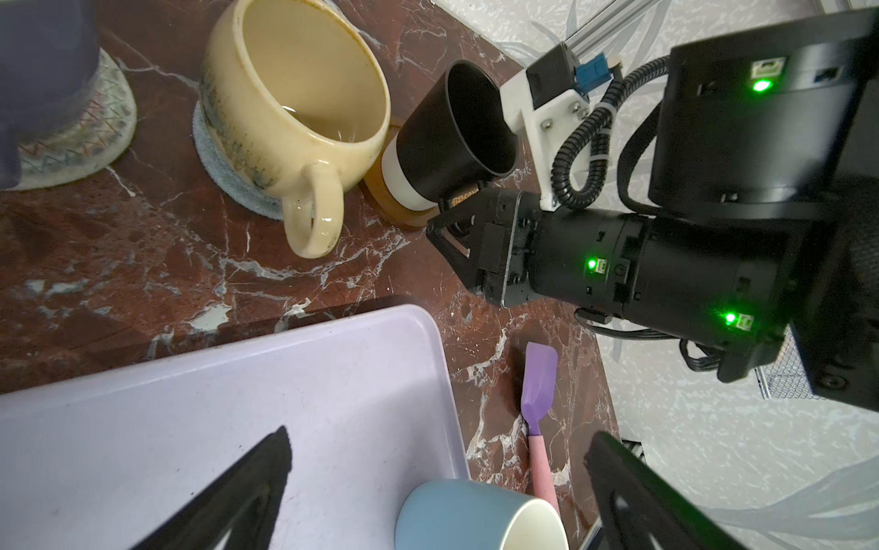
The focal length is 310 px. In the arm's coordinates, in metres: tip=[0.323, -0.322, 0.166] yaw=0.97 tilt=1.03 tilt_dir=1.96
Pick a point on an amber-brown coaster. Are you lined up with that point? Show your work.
Amber-brown coaster: pixel (391, 210)
Spot straight below the gripper: (278, 420)
Offset right in the image ≈ 0.070 m
Offset up in the image ≈ 0.165 m
Image right, in the arm's axes = (cos(yaw), sin(yaw)) = (cos(0.97), sin(0.97)) = (0.565, 0.825)
Image up, in the arm's axes = (-sin(yaw), cos(yaw)) = (-0.825, 0.565)
Move = offset right × image right + offset up × image up = 0.070 × (0.565, 0.825) + 0.165 × (-0.825, 0.565) = (-0.097, 0.151) m
Goal = tip + move = (0.323, -0.322) + (-0.097, 0.151) = (0.226, -0.171) m
Length of the move = √((-0.097)² + 0.151²) = 0.179 m
Lined up (within 0.02 m)? 0.179 ≥ 0.02, so no
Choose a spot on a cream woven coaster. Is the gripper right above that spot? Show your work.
Cream woven coaster: pixel (80, 138)
Spot straight below the gripper: (278, 420)
Offset right in the image ≈ -0.119 m
Offset up in the image ≈ 0.135 m
Image right, in the arm's axes = (cos(yaw), sin(yaw)) = (cos(0.97), sin(0.97)) = (0.565, 0.825)
Image up, in the arm's axes = (-sin(yaw), cos(yaw)) = (-0.825, 0.565)
Move = offset right × image right + offset up × image up = -0.119 × (0.565, 0.825) + 0.135 × (-0.825, 0.565) = (-0.179, -0.022) m
Goal = tip + move = (0.323, -0.322) + (-0.179, -0.022) = (0.144, -0.344) m
Length of the move = √((-0.179)² + (-0.022)²) = 0.180 m
Lined up (within 0.02 m)? 0.180 ≥ 0.02, so no
